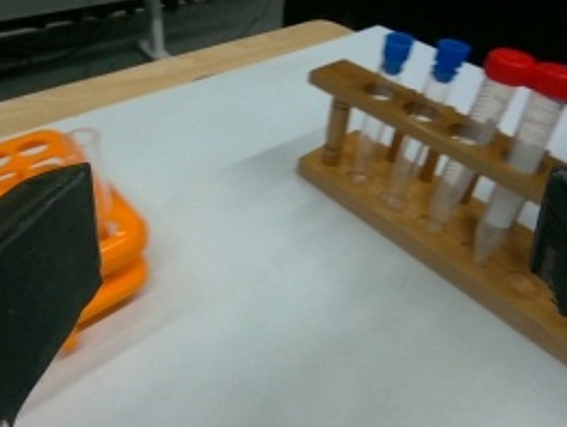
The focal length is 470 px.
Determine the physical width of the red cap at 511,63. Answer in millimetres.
About 21 millimetres

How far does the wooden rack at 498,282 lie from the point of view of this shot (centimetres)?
About 26.4 centimetres

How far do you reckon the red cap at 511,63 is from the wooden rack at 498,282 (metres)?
About 0.123 metres

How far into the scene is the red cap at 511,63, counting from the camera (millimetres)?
About 219 millimetres

